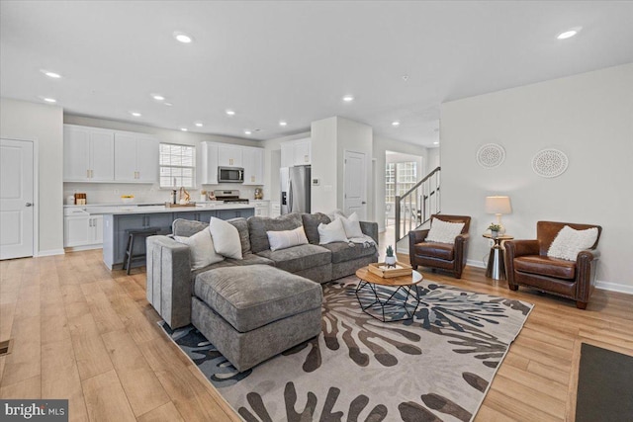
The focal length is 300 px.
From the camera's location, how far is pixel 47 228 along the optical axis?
213 inches

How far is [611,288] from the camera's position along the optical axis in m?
3.74

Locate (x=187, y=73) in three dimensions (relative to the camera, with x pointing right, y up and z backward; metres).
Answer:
(-1.68, 1.79, -3.89)

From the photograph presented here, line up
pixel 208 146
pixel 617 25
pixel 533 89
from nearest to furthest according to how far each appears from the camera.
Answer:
pixel 617 25 → pixel 533 89 → pixel 208 146

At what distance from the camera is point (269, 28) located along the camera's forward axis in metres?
2.81

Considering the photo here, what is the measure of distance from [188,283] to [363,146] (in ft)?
16.7

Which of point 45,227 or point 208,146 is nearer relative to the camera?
point 45,227

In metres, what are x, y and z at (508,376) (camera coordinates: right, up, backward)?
(1.26, -1.09, -1.97)

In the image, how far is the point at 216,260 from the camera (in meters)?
2.96

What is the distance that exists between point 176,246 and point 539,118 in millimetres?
4887

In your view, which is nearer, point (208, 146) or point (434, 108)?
point (434, 108)

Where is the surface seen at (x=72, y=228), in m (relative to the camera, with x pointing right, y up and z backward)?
(-4.70, -0.34, -5.76)

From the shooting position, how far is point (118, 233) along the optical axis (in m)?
4.41

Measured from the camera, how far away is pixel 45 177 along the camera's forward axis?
5348 mm

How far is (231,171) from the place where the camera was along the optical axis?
816 centimetres

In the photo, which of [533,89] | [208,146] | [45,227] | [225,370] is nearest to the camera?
[225,370]

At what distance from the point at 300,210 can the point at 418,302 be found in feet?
14.3

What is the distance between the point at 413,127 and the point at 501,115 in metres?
2.69

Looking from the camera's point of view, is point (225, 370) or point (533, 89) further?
point (533, 89)

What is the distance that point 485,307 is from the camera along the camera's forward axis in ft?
10.2

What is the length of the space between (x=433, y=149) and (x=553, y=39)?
7432mm

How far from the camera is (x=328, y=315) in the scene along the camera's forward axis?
2.86m

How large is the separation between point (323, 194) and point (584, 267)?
14.2ft
